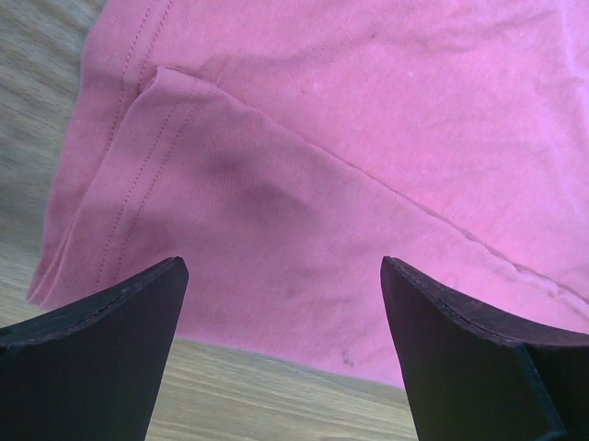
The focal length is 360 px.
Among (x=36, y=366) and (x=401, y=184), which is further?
(x=401, y=184)

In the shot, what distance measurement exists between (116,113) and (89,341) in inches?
3.81

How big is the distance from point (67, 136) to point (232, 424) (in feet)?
0.57

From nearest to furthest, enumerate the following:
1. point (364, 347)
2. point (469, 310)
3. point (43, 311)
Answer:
point (469, 310)
point (43, 311)
point (364, 347)

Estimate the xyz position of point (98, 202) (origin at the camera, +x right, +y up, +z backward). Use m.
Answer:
(-0.084, 0.010, -0.151)

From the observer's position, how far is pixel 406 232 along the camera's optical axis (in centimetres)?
19.6

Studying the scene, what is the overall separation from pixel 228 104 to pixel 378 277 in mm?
120

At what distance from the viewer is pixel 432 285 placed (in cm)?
10.9

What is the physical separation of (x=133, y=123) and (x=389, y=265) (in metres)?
0.12

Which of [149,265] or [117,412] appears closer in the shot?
[117,412]

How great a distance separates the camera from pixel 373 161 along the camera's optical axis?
17.8 centimetres

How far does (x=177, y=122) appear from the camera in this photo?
0.15m

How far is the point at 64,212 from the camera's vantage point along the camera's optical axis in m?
0.15

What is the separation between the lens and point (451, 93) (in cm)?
17.7

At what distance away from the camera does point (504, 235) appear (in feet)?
0.70

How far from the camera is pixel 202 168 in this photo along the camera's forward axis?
15.8cm

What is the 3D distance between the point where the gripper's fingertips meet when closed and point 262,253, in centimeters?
3.1

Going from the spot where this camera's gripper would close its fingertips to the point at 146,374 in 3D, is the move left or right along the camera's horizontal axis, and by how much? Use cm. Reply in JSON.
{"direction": "left", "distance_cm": 4.2}

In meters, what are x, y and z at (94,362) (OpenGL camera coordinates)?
(-0.048, -0.032, -0.084)

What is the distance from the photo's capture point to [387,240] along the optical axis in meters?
0.19

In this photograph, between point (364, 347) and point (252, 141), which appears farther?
point (364, 347)

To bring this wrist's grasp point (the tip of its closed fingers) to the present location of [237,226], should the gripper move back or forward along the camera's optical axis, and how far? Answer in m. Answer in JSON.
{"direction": "forward", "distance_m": 0.021}

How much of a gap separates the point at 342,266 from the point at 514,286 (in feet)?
0.41

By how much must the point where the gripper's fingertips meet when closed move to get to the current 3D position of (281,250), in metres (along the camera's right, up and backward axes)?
(-0.002, 0.004, -0.030)

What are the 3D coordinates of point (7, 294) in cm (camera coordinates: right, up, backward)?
(-12.5, -3.0, -15.3)

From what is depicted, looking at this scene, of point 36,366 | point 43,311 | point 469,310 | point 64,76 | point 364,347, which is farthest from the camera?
point 364,347

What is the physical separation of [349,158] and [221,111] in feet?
0.21
